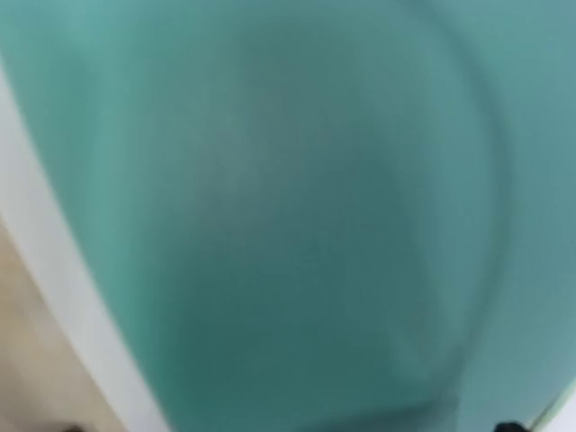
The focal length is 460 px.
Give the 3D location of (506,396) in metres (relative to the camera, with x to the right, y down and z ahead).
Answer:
(0.083, 0.067, 0.155)

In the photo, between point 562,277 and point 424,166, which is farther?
point 562,277

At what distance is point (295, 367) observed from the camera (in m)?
0.11

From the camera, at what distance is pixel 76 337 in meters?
0.09

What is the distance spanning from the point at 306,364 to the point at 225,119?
6.4 cm

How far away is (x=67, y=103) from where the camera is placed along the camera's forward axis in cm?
7.8

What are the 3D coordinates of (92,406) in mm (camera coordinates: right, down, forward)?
(-43, 42, 93)

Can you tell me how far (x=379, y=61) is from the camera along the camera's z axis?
0.10 meters

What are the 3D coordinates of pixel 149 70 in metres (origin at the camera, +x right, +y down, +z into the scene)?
(-0.025, -0.028, 0.083)

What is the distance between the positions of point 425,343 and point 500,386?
5.0 centimetres

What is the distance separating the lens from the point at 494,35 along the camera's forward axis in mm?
115

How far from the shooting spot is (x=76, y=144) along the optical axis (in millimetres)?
80

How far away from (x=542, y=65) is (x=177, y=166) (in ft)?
0.37

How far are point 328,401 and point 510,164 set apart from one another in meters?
0.09

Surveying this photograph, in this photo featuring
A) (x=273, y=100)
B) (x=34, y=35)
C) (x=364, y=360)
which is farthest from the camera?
(x=364, y=360)

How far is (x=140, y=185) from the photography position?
8.7 centimetres

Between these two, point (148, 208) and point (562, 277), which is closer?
point (148, 208)

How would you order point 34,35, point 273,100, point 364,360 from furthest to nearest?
point 364,360 > point 273,100 > point 34,35

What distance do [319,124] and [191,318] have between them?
0.05 meters

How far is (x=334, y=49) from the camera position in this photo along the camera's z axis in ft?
0.32

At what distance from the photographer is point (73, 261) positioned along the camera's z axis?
85 mm
